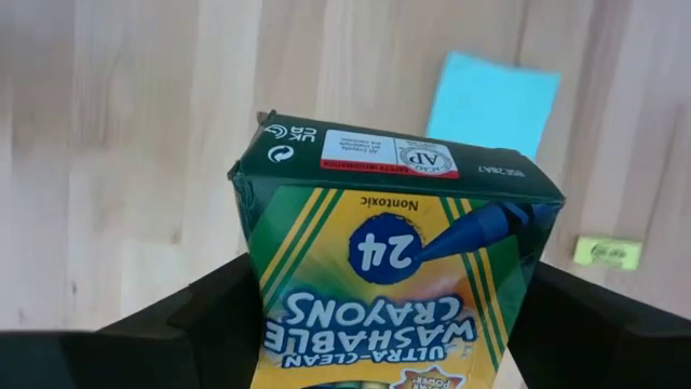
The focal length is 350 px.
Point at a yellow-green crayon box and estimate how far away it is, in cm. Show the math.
Position in the image: (396, 222)
Edges: (249, 250), (541, 250)
Apparent size = 541 - 249 = 292 px
Physical size ≈ 6.2 cm
Depth = focal length · physical size / apparent size = 350 · 6.2 / 292 = 7.4 cm
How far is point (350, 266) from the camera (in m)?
0.074
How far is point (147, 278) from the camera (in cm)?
27.7
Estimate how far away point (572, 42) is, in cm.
24.6
